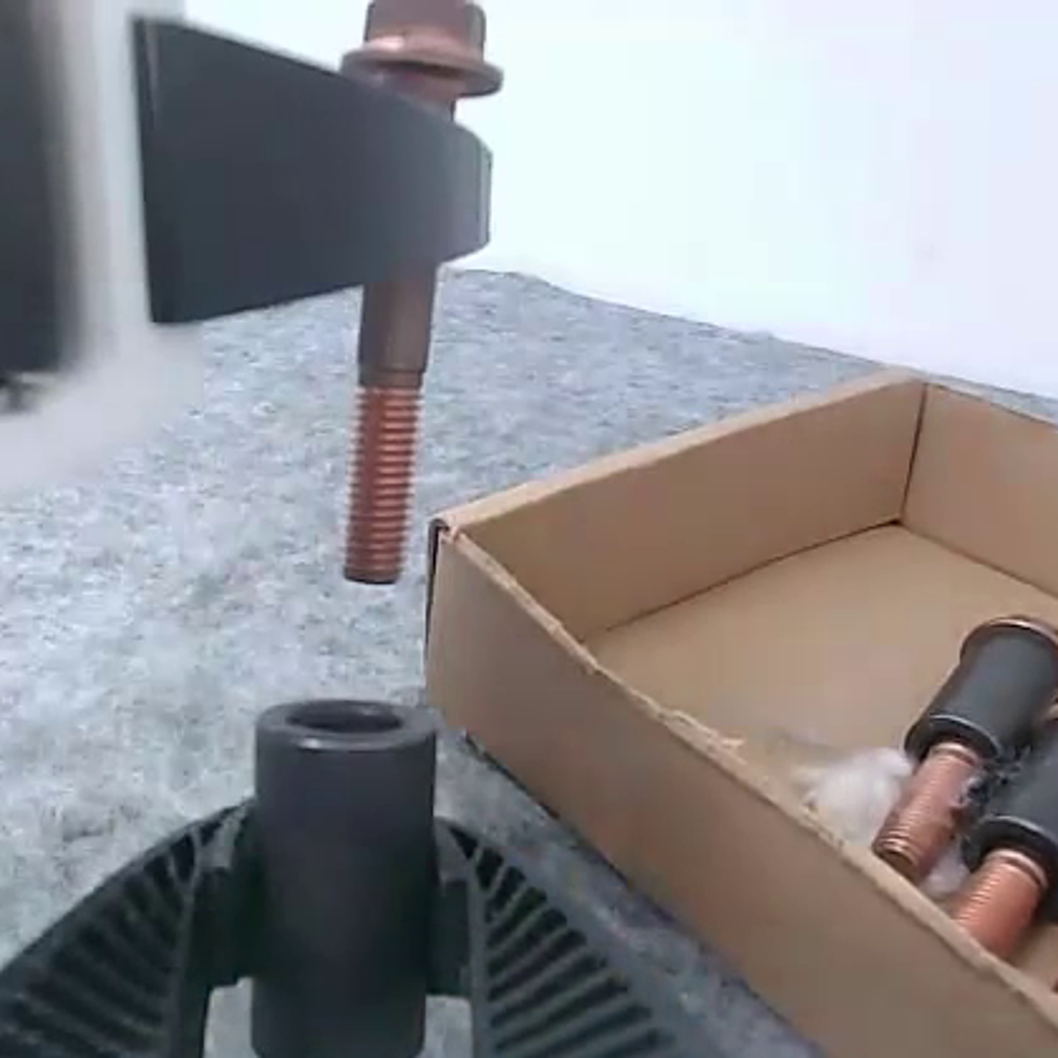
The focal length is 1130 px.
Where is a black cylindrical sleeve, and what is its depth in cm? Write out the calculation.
Pixel: (341, 935)
Endpoints: (262, 890), (436, 895)
Apparent size = sqrt((436 - 262)**2 + (895 - 890)**2) = 174 px
True size ~ 1.8 cm
Depth = focal length * true size / apparent size = 1130 * 1.8 / 174 = 11.7 cm
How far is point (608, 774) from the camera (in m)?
0.194
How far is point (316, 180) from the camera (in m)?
0.096
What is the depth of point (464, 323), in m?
0.482
